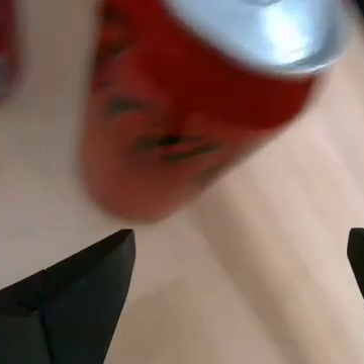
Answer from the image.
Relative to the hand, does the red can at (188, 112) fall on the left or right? It's left for the red can at (188, 112).
